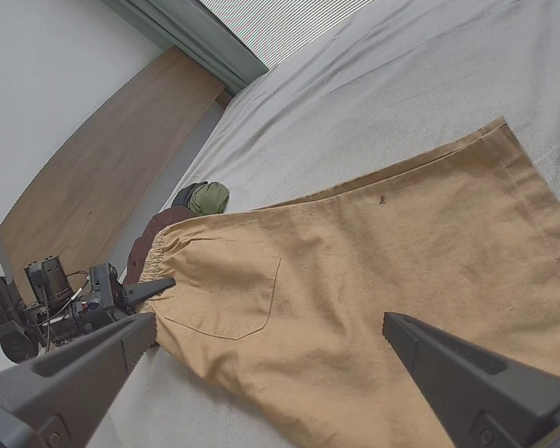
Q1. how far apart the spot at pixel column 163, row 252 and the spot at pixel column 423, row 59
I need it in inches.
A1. 19.1 in

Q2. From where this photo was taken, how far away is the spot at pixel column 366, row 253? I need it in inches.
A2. 8.7 in

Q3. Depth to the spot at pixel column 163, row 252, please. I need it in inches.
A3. 12.3 in

